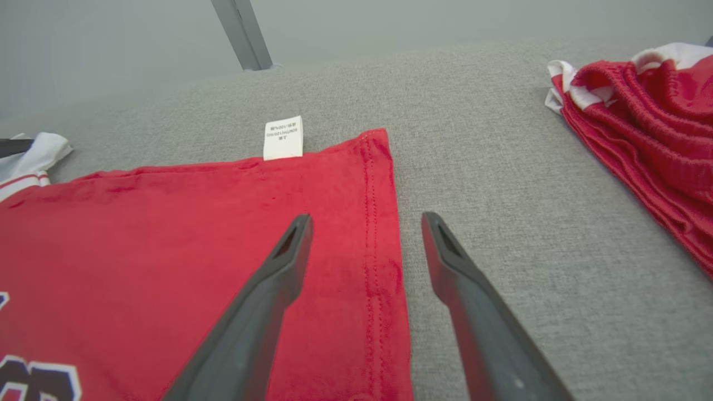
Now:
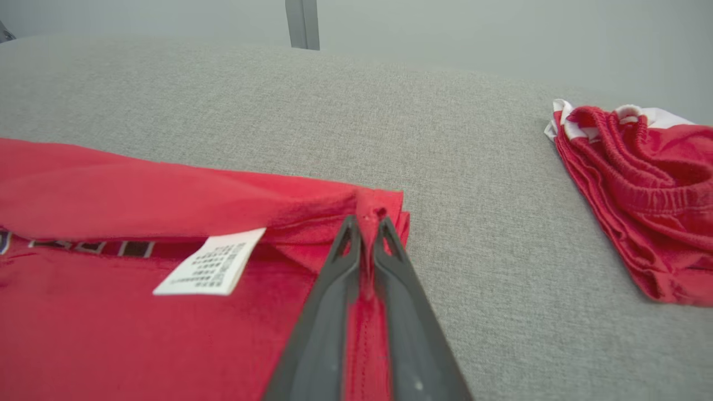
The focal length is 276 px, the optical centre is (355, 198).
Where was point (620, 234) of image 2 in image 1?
[683, 225]
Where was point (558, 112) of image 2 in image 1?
[557, 77]
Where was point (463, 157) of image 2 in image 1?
[458, 166]
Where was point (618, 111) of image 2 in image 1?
[635, 60]
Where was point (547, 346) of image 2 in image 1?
out of view
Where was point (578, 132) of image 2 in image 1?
[590, 98]
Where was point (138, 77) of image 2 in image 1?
[66, 159]
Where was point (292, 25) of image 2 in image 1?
[237, 46]
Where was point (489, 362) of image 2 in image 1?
out of view
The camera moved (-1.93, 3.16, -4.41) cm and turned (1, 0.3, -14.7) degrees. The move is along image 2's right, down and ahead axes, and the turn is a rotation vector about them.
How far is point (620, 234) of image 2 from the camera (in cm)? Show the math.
Match in image 1: (683, 225)
Lens distortion: too large to triangulate
Depth ≈ 16.7 cm
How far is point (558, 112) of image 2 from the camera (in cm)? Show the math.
Match in image 1: (557, 77)
Lens distortion: small
Without the rotation = (557, 77) rotated by (-1, -0.3, 14.7) degrees = (577, 137)
Shift in y = 137 - 112 = 25 px
Pixels from centre = 137 - 198 = -61 px
Depth = (focal length * move down - pixels from centre * move ahead) / shift = (276 * 3.16 - (-61) * (-4.41)) / 25 = (872.16 - 269.01) / 25 = 603.15 / 25 = 24.1 cm
